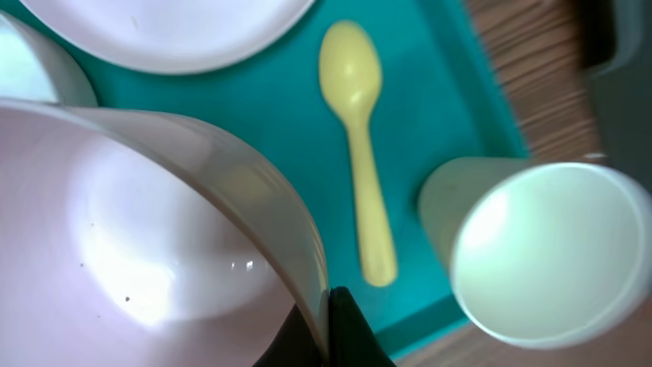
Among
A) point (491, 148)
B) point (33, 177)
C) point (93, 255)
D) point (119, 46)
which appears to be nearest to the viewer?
point (33, 177)

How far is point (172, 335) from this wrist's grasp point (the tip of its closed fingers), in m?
0.077

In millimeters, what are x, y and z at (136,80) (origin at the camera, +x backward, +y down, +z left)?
(-194, -62, 113)

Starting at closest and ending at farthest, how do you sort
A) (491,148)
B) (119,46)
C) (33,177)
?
1. (33,177)
2. (119,46)
3. (491,148)

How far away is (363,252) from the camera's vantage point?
0.211 meters

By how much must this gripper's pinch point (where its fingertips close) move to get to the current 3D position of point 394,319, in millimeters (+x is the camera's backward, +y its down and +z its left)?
(-134, 60, -48)

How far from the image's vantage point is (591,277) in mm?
135

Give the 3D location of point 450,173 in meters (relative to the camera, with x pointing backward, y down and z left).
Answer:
(-0.180, -0.006, -0.067)

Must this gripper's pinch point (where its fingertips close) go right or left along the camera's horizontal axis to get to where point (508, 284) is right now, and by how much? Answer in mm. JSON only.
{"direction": "right", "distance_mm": 77}

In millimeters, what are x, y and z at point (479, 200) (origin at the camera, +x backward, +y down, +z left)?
(-129, 6, -59)

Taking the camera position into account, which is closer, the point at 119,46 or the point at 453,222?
the point at 453,222

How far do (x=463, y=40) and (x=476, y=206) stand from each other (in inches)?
3.94

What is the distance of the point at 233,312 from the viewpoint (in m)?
0.135

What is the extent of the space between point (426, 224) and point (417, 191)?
3.0 cm

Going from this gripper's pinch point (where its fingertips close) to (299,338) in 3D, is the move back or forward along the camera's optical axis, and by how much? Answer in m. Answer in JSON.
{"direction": "back", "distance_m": 0.032}

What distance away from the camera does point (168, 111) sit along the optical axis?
7.78 inches

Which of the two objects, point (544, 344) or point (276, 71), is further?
point (276, 71)

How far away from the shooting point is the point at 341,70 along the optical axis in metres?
0.182

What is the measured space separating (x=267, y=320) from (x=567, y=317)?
0.126 m

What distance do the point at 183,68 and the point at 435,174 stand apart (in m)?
0.156

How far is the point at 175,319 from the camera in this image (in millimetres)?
135

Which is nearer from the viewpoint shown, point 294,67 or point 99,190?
point 99,190

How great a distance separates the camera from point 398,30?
187 mm

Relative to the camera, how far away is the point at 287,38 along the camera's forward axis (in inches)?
7.41

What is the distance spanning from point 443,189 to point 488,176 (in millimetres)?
32

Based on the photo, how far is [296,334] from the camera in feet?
0.213

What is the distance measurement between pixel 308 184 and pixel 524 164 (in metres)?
0.118
